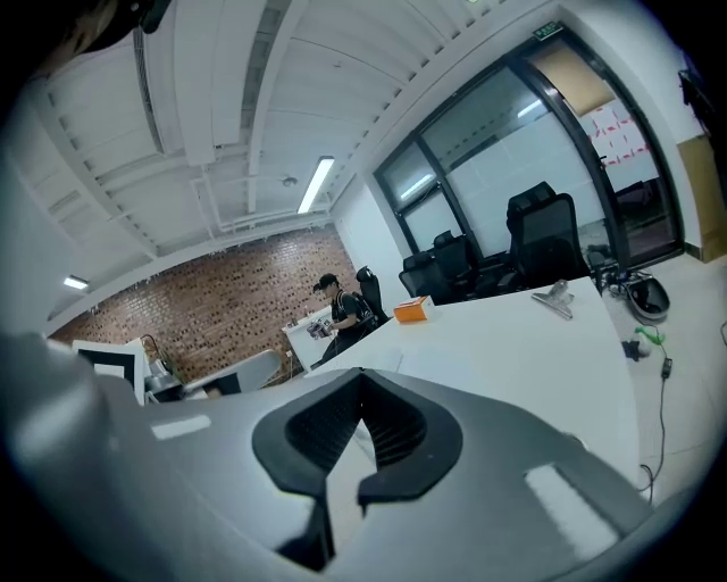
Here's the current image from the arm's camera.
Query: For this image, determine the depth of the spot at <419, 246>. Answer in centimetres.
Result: Around 257.6 cm
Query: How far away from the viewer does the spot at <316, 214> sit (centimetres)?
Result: Around 333.5 cm
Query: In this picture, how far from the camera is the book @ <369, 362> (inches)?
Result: Around 19.6 in
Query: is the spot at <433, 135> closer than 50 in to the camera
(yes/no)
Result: No
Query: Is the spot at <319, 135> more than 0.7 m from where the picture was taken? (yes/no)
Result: Yes
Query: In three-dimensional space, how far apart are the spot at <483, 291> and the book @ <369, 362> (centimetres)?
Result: Around 151.7 cm
